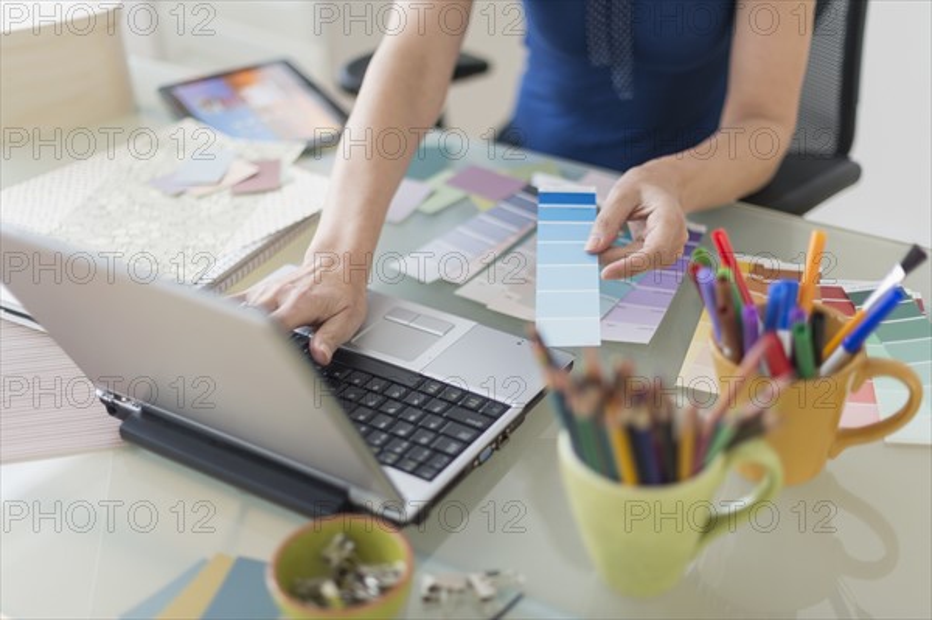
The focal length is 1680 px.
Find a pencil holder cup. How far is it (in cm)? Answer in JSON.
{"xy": [657, 516], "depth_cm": 96.6}
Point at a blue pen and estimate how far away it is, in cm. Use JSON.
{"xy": [862, 331], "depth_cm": 104.0}
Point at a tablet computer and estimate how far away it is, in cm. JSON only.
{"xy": [260, 104], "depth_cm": 167.1}
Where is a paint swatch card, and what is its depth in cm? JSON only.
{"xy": [567, 268], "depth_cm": 128.9}
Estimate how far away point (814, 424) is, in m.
1.07
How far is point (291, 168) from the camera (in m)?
1.53
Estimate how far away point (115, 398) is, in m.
1.18
